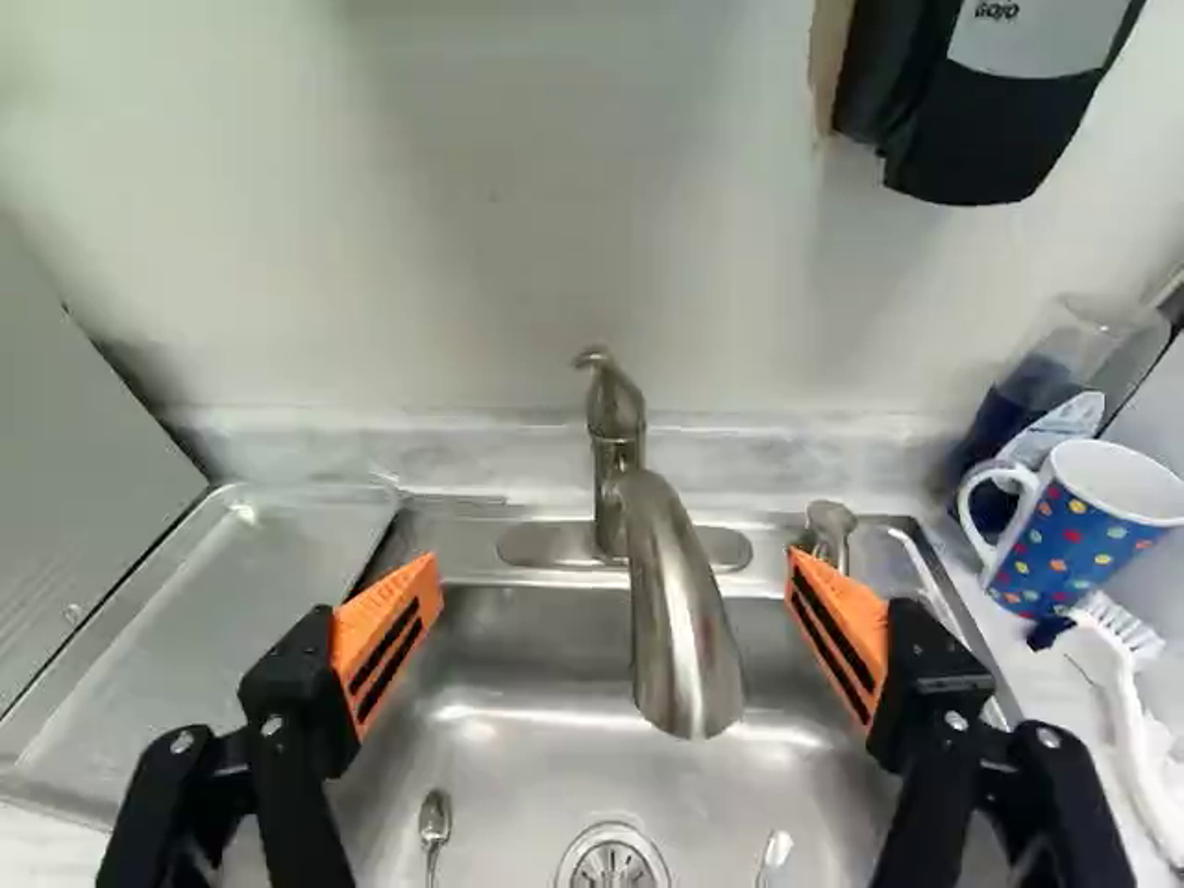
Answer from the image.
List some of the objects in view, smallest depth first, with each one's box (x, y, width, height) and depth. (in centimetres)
1. metal faucet: [575, 348, 169, 390], 18.6 cm
2. black soap dispenser: [832, 0, 311, 205], 21.4 cm
3. polka dot mug: [956, 440, 228, 180], 29.8 cm
4. blue bottle: [944, 296, 220, 240], 34.0 cm
5. metal tray: [0, 483, 400, 342], 40.1 cm
6. metal spoon: [418, 788, 33, 100], 46.3 cm
7. stainless steel sink: [333, 501, 649, 387], 52.9 cm

